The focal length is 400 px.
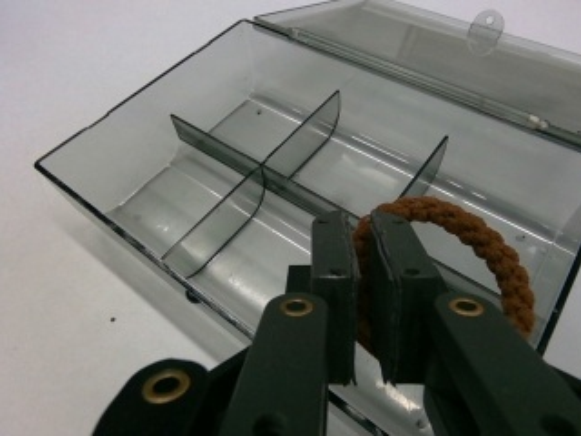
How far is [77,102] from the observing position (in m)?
0.254

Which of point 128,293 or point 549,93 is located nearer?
point 128,293

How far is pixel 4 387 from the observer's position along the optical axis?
15.7 centimetres

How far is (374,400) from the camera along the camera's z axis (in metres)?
0.134

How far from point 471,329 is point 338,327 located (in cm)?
2.6

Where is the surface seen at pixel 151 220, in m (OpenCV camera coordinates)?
(-0.065, 0.001, 0.192)

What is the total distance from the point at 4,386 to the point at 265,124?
0.162 m

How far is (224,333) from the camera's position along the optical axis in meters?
0.157

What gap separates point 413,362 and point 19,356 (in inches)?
6.27

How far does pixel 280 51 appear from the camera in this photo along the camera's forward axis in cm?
20.5

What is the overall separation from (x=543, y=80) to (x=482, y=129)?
9.6cm

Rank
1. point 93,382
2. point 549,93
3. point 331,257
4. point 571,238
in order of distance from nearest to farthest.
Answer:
point 331,257 → point 571,238 → point 93,382 → point 549,93

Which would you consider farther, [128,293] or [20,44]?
[20,44]

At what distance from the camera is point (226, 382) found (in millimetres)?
64

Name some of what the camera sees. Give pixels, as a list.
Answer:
- brown braided hair tie [485, 247]
- clear smoky plastic compartment box [213, 173]

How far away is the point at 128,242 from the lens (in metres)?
0.135

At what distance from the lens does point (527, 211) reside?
0.548ft

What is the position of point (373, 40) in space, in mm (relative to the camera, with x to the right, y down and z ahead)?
(55, -117, 255)
